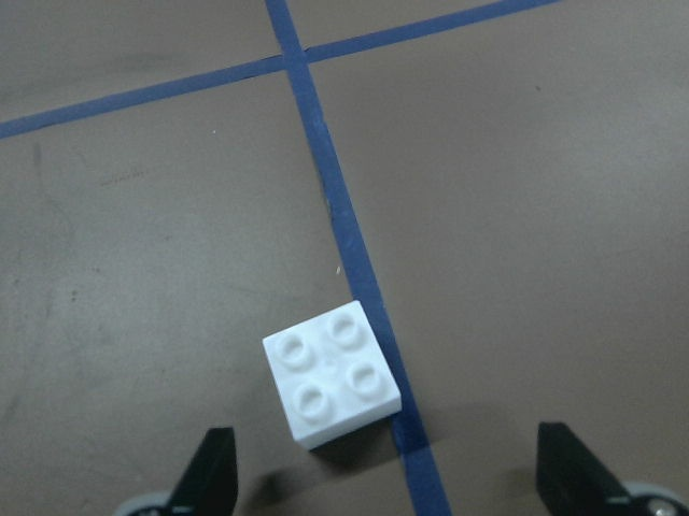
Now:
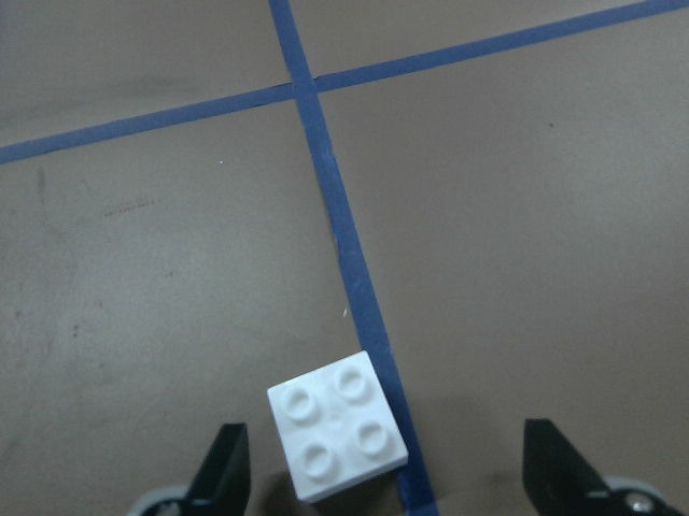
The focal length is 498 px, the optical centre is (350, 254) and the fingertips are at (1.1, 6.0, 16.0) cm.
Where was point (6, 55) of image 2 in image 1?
[2, 36]
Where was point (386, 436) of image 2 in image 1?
[379, 378]
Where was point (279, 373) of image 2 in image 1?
[274, 328]
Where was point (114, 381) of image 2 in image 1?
[113, 341]
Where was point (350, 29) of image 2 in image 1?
[339, 2]
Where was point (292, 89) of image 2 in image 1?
[282, 61]
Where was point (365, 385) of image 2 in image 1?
[358, 331]
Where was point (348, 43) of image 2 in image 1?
[337, 16]
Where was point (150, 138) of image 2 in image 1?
[143, 111]
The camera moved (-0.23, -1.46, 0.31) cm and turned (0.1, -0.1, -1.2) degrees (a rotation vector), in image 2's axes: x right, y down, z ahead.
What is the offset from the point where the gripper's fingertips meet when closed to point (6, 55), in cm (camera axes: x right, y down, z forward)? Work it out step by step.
Same point in image 1: (2, 36)
Lens distortion: small
With the camera's turn undone = (2, 36) rotated by (-0.1, 0.1, 1.2) degrees = (8, 30)
Parallax in y = 30 − 55 = -25 px
Pixels from centre = 30 − 254 = -224 px
Depth = (focal length × move down − pixels from centre × move ahead) ÷ parallax = (498 × (-1.46) − (-224) × 0.31) ÷ (-25) = (-727.08 − (-69.44)) ÷ (-25) = -657.64 ÷ (-25) = 26.3 cm
Right of the camera ≈ -18.3 cm
Down from the camera ≈ -10.6 cm
Offset = (right, down, depth) − fingertips = (-18.3, -10.6, 26.3) − (1.1, 6.0, 16.0) = (-19.4, -16.6, 10.3) cm
Between the fingers? no
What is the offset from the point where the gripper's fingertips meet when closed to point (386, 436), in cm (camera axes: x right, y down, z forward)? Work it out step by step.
Same point in image 1: (379, 378)
Lens distortion: small
With the camera's turn undone = (379, 378) rotated by (-0.1, 0.1, 1.2) degrees = (377, 380)
Parallax in y = 380 − 436 = -56 px
Pixels from centre = 380 − 254 = 126 px
Depth = (focal length × move down − pixels from centre × move ahead) ÷ parallax = (498 × (-1.46) − 126 × 0.31) ÷ (-56) = (-727.08 − 39.06) ÷ (-56) = -766.14 ÷ (-56) = 13.7 cm
Right of the camera = (x − centre x) × depth ÷ focal length = (386 − 350) × 13.7 ÷ 498 = 1.0 cm
Down from the camera = (y − centre y) × depth ÷ focal length = (436 − 254) × 13.7 ÷ 498 = 5.0 cm
Offset = (right, down, depth) − fingertips = (1.0, 5.0, 13.7) − (1.1, 6.0, 16.0) = (-0.1, -1.0, -2.3) cm
Between the fingers? maybe
